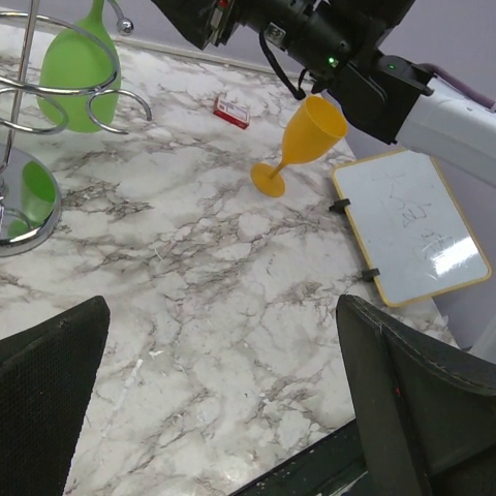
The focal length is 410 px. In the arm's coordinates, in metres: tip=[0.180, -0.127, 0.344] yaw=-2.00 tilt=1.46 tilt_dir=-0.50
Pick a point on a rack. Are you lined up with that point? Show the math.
Rack: at (5, 211)
Spot straight below the gripper: (64, 431)
Gap right in the image ≈ -0.112 m
Gap up in the image ≈ 0.215 m
Image right, in the arm's axes = (cos(yaw), sin(yaw)) = (cos(-2.00), sin(-2.00)) = (-0.416, -0.909)
Image up, in the arm's axes = (-sin(yaw), cos(yaw)) = (0.909, -0.416)
Move = gap right × image right + gap up × image up = -0.112 × (-0.416, -0.909) + 0.215 × (0.909, -0.416) = (0.242, 0.012) m
Target = tip + move = (0.180, -0.127) + (0.242, 0.012) = (0.422, -0.115) m
Length of the move = √(0.242² + 0.012²) = 0.242 m
Lined up (within 0.02 m)? 0.242 ≥ 0.02, so no
